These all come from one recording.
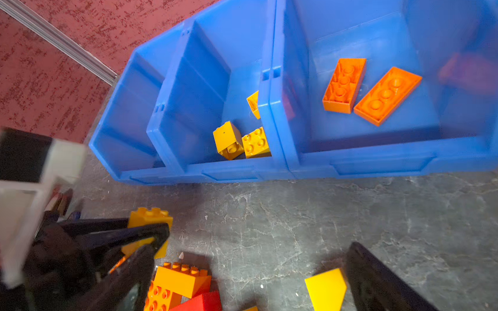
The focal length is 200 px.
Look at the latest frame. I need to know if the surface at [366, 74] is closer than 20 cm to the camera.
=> No
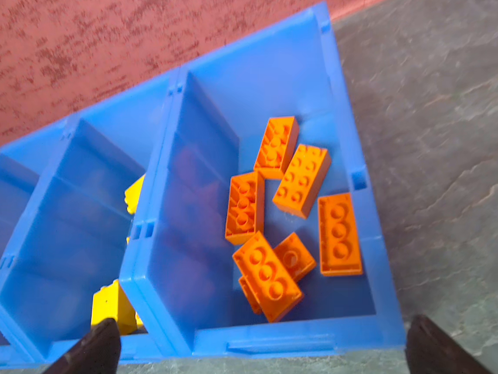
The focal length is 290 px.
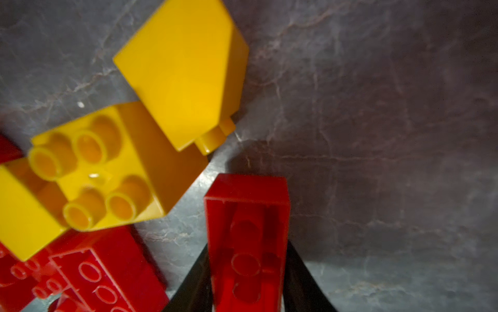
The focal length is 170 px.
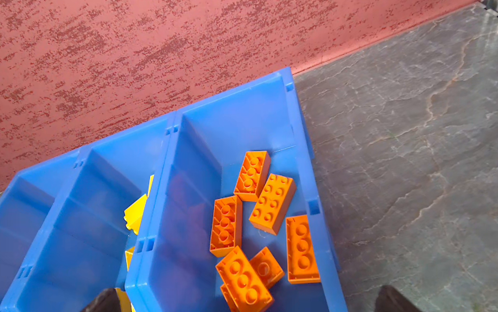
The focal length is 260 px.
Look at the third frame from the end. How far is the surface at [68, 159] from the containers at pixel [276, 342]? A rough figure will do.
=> Around 28 cm, point to point.
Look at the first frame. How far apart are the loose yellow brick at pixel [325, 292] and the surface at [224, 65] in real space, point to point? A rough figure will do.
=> Approximately 35 cm.
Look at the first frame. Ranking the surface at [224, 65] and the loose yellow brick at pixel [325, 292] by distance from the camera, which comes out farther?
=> The surface at [224, 65] lies farther out.
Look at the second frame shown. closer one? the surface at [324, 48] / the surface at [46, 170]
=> The surface at [324, 48], by the look of it.
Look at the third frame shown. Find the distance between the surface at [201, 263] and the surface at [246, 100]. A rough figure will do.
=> I get 7 cm.
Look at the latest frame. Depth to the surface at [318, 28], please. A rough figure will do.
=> About 45 cm.
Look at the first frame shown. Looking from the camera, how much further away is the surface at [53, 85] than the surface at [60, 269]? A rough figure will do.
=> 46 cm.
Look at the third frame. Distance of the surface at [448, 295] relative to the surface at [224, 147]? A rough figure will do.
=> About 14 cm, straight-line.
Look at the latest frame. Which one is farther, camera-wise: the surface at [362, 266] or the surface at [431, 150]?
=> The surface at [431, 150] is further.
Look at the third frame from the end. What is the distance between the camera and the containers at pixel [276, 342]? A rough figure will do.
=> The depth is 19 cm.
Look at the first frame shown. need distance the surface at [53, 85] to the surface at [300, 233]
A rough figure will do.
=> About 81 cm, straight-line.
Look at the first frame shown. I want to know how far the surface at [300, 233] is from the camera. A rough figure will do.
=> Roughly 23 cm from the viewpoint.
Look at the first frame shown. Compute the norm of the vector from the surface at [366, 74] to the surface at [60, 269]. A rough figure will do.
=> My estimate is 35 cm.
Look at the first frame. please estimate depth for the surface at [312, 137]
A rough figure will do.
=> Around 25 cm.
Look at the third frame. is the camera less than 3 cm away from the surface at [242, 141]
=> No
